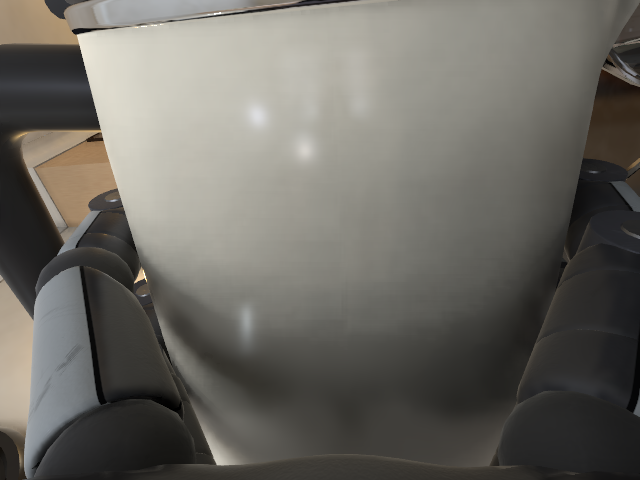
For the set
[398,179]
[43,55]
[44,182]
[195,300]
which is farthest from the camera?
[44,182]

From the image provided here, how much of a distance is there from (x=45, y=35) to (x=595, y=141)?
2.674m

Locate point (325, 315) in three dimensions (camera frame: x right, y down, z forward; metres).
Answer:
(0.001, 0.014, 0.062)

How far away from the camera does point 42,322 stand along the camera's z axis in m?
0.061

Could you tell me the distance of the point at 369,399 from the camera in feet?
0.235

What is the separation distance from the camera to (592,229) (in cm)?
7.0

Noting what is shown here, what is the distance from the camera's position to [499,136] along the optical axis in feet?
0.169

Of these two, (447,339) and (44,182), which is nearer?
(447,339)

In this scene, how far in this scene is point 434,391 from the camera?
2.87 inches

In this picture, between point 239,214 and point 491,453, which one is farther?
point 491,453

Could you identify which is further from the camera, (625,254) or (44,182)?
(44,182)

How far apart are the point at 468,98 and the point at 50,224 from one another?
15.1cm

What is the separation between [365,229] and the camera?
5.4cm

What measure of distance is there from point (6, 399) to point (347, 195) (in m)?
1.437

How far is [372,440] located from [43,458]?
6.1 cm

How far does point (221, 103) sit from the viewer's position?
48 mm

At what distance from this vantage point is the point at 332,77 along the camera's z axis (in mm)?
45

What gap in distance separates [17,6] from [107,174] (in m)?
1.029

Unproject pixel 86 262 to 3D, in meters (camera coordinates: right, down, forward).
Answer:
(-0.051, 0.005, 0.076)

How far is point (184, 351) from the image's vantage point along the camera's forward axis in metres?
0.086

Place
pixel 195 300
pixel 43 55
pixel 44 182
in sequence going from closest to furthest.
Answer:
pixel 195 300 → pixel 43 55 → pixel 44 182

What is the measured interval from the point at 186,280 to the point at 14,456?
116.3 centimetres

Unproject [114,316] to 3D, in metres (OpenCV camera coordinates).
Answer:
(-0.036, 0.014, 0.061)
